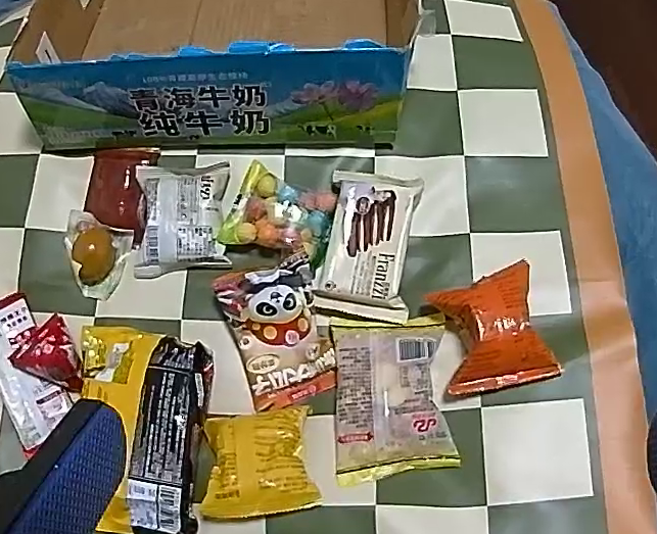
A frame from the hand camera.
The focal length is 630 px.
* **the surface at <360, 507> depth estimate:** 458 mm.
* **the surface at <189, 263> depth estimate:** 546 mm.
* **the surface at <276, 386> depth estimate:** 512 mm.
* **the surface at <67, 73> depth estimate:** 479 mm.
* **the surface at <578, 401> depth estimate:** 466 mm.
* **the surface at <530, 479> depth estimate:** 447 mm.
